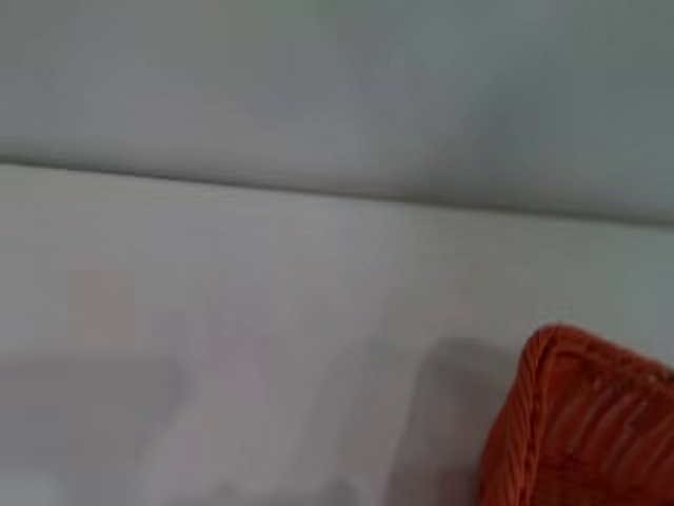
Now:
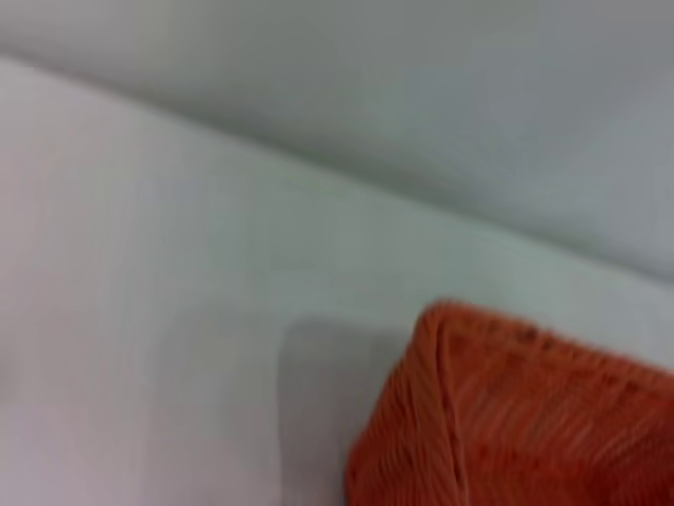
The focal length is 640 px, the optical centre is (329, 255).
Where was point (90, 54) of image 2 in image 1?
[358, 170]
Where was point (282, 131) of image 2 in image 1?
[500, 195]
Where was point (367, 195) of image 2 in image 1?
[579, 236]
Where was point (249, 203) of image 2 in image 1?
[486, 262]
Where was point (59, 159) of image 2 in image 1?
[356, 254]
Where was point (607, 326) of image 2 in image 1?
out of view
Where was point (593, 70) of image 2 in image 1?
out of view
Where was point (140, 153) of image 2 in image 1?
[404, 237]
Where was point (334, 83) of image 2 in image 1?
[543, 156]
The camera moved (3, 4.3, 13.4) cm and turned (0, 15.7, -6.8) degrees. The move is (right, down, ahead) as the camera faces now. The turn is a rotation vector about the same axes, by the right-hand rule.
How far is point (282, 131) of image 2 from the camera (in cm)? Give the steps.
In image 1: (500, 195)
Lens distortion: small
Without the rotation = (500, 195) rotated by (0, -15.7, 6.8) degrees = (327, 207)
Disparity in y = 207 - 131 = 76 px
Pixels from centre = 207 - 255 = -48 px
Depth = (focal length * move down - pixels from centre * move ahead) / disparity = (640 * 4.3 - (-48) * 13.4) / 76 = (2752 - (-643.2)) / 76 = 3395.2 / 76 = 44.7 cm
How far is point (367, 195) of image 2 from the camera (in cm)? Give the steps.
In image 1: (579, 236)
Lens distortion: small
Without the rotation = (579, 236) rotated by (0, -15.7, 6.8) degrees = (393, 255)
Disparity in y = 255 - 195 = 60 px
Pixels from centre = 255 - 255 = 0 px
Depth = (focal length * move down - pixels from centre * move ahead) / disparity = (640 * 4.3 - 0 * 13.4) / 60 = (2752 - 0) / 60 = 2752 / 60 = 45.9 cm
